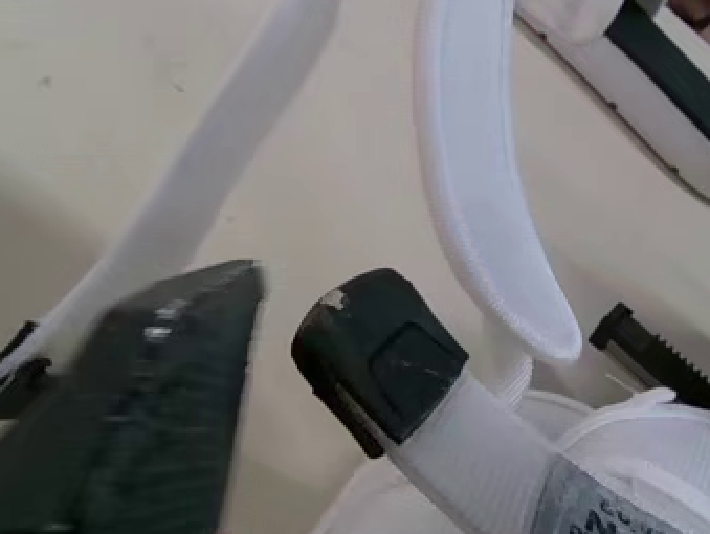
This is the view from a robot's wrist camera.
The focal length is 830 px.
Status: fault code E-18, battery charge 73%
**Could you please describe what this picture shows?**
A close-up shows white straps with black plastic fittings lying on a pale surface, with a dark gripper finger at the lower left.

**please estimate depth for the spot at <644, 296>
Use cm.**
30

**At what distance from the camera does the spot at <593, 5> appear? Use cm.**
39

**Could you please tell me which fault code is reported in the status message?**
The reported fault code is E-18.

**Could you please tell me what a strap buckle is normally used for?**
Fastening or adjusting straps

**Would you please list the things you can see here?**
White straps, black plastic fittings, dark gripper finger, pale surface

